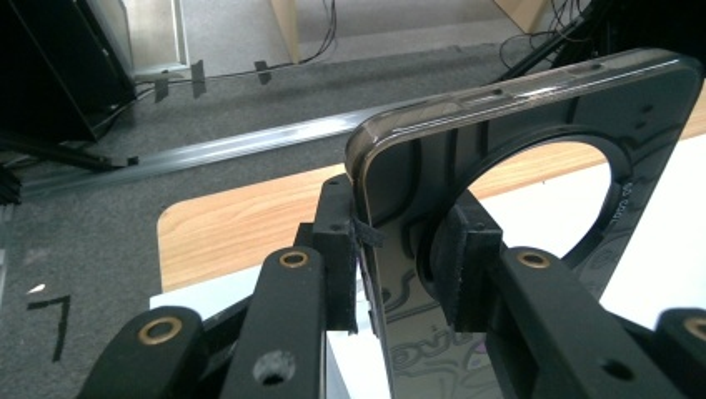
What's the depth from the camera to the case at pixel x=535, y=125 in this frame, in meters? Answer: 0.088 m
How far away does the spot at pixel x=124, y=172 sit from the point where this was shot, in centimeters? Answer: 118.3 cm
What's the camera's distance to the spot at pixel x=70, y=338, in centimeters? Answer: 89.8 cm
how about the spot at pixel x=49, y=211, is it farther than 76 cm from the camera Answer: yes
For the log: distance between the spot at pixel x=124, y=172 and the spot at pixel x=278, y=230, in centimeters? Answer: 106.8 cm
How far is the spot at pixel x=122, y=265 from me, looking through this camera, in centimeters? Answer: 101.1 cm
